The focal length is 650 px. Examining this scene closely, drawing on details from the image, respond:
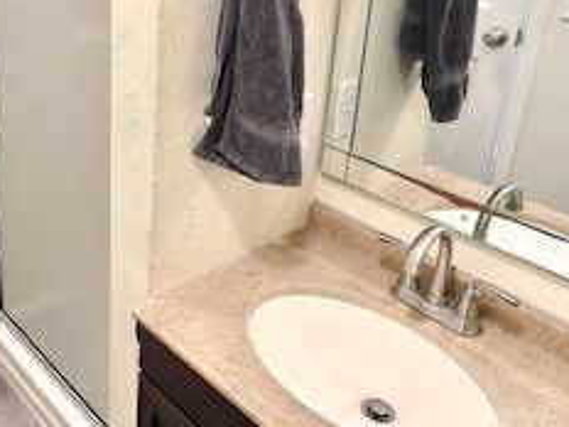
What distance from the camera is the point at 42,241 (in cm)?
173

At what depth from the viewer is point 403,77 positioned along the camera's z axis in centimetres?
130

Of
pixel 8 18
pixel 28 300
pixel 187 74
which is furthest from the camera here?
pixel 28 300

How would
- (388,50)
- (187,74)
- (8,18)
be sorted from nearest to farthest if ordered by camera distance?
(187,74)
(388,50)
(8,18)

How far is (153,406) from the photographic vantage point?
4.03 ft

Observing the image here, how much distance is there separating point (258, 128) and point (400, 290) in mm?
408

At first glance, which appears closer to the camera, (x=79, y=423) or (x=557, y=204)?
(x=557, y=204)

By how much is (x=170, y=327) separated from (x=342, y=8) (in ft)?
2.21

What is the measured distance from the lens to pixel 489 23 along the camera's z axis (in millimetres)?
1167

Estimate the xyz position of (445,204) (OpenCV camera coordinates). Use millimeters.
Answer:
(269, -27, 1284)

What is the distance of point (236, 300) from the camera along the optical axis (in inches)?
48.1

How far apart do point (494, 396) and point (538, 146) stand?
0.40 m

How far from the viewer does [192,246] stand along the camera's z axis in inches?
47.9

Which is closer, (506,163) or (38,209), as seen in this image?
(506,163)

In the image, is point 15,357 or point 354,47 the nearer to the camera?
point 354,47

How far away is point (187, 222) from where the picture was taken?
1182 millimetres

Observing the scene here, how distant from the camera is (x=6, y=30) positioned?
1543 mm

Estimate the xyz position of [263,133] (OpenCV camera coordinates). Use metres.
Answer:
(-0.04, -0.13, 1.05)

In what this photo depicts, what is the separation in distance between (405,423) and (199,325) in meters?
0.35

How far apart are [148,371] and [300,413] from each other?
0.33m

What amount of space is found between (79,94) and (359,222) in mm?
665

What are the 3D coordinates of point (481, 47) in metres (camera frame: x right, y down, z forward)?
(0.32, -0.29, 1.19)

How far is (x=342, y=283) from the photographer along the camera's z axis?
131 cm
